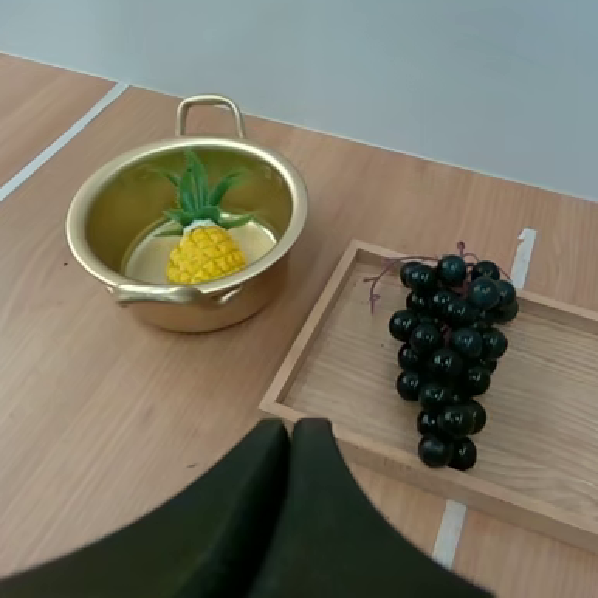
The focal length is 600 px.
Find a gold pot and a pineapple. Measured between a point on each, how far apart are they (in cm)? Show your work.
Gold pot: pixel (113, 214), depth: about 45.6 cm
Pineapple: pixel (206, 253), depth: about 41.6 cm
Gap in the image plane: about 8.7 cm
Depth gap = 45.6 - 41.6 = 4.0 cm
Straight-line distance = sqrt(gap in the image plane^2 + depth gap^2) = sqrt(8.7^2 + 4.0^2) = 9.6 cm
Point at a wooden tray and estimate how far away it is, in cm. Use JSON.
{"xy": [589, 442], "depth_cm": 38.2}
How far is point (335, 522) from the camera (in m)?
0.074
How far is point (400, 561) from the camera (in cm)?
6.3
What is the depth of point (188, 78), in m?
0.615
